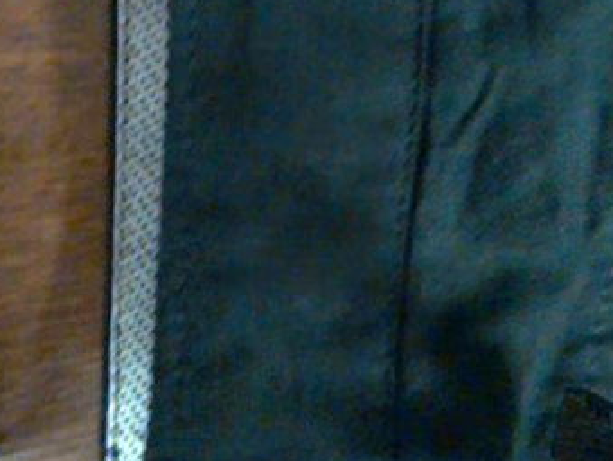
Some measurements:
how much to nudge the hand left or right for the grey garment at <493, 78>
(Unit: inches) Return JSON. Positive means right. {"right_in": 1.8}
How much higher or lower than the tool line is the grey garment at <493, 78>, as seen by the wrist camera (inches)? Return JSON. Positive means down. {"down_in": -1.8}
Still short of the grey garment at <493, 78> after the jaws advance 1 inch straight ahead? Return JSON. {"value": true}
